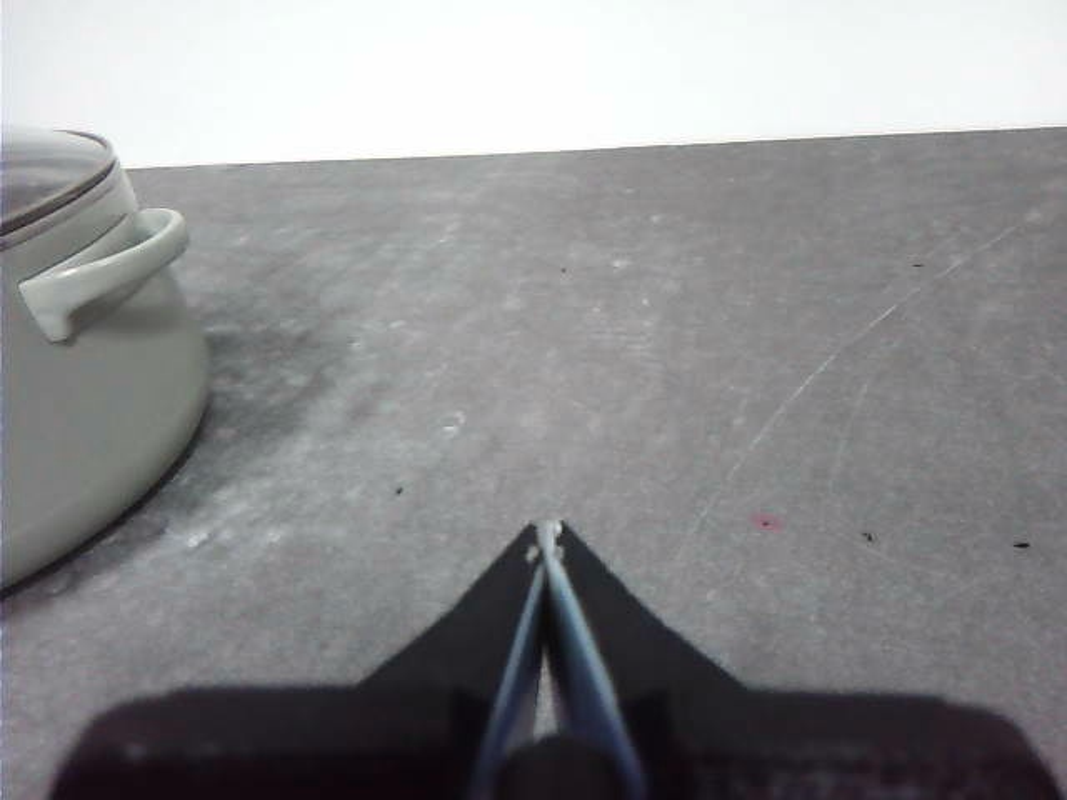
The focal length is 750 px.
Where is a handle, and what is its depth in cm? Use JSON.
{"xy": [97, 270], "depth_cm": 26.8}
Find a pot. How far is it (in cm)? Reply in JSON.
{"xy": [105, 350], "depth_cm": 29.6}
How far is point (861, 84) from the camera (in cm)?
68.1
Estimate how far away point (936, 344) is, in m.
0.393
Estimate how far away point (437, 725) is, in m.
0.054
